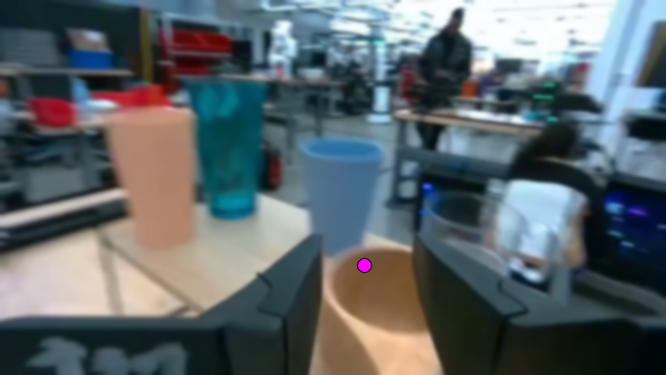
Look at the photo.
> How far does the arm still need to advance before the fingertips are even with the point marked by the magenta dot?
9.3 cm
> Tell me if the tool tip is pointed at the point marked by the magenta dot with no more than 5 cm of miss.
no
